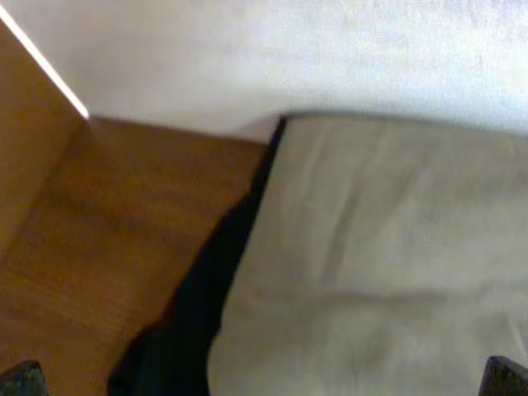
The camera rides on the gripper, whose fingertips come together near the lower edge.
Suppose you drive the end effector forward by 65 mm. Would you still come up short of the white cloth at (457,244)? Yes
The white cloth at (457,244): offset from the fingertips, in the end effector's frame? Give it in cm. Right: 8.6 cm, then down: 2.5 cm, then forward: 10.6 cm
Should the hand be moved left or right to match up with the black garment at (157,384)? Left
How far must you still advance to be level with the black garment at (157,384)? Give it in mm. 92 mm
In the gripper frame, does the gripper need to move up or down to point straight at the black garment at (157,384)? Down
